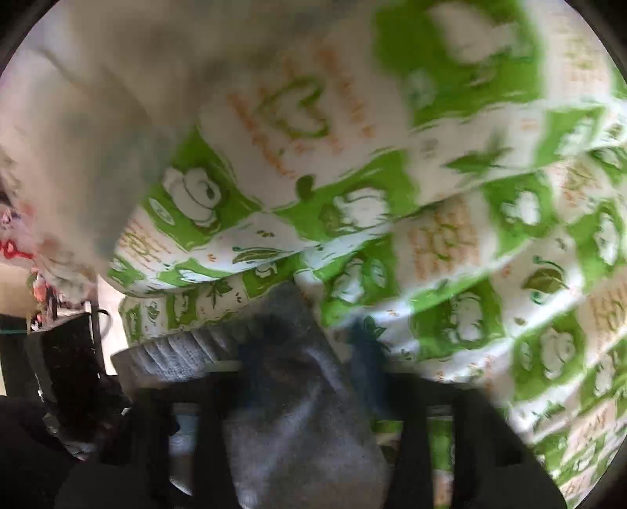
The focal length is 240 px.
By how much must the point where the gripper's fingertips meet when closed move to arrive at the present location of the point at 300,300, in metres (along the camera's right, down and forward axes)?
(-0.006, -0.019, -0.031)

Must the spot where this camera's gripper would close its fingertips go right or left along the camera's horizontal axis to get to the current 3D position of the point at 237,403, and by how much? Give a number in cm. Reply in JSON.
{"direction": "left", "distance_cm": 3.1}

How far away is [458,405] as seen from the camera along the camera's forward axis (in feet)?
0.184

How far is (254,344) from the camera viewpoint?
0.326 feet

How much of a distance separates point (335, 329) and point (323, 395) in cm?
2.8

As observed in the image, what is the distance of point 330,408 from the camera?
0.083 m

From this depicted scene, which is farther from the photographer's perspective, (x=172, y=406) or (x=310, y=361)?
(x=310, y=361)

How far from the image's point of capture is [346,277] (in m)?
0.097

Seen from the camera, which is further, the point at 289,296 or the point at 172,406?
the point at 289,296

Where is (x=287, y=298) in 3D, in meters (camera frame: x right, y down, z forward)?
(-0.010, 0.017, 0.099)

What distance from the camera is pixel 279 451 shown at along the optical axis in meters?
0.074

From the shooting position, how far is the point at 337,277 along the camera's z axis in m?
0.097

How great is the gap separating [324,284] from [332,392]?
45mm

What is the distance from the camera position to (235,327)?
10.4 cm

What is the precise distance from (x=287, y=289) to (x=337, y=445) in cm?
7.0

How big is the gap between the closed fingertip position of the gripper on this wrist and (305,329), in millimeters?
34

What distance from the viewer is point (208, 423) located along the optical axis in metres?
0.055

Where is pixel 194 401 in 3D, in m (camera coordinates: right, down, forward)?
(-0.040, 0.049, 0.064)

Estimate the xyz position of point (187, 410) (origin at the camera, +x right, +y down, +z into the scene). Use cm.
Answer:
(-4.2, 5.2, 6.3)

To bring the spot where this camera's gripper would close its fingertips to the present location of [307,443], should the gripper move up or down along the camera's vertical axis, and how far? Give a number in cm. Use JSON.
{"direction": "down", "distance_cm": 3.8}

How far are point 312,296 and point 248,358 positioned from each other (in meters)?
0.039

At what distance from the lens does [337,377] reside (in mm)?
90

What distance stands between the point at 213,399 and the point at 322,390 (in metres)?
0.044

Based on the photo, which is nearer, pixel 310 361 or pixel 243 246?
pixel 243 246
